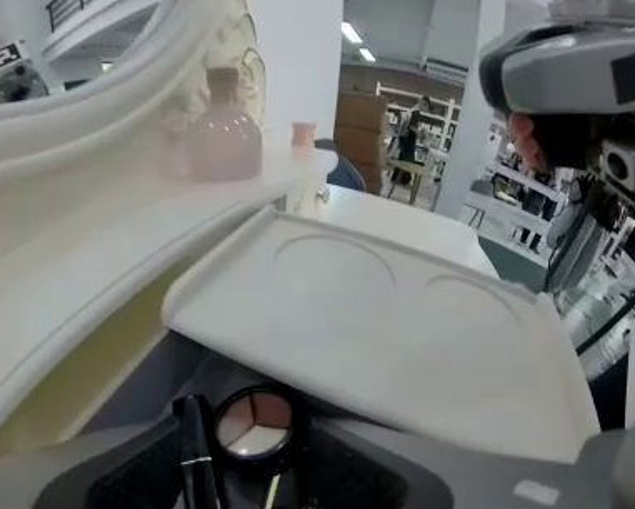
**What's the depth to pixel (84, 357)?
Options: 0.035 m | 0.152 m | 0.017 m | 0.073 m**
0.073 m

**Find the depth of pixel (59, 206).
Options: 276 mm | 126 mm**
126 mm

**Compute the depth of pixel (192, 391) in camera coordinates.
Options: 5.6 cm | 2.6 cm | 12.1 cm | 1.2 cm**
12.1 cm

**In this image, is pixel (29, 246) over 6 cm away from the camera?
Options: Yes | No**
Yes

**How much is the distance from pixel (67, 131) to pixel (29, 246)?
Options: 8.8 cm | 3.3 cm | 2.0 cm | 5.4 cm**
8.8 cm

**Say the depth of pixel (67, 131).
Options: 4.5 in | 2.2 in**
4.5 in

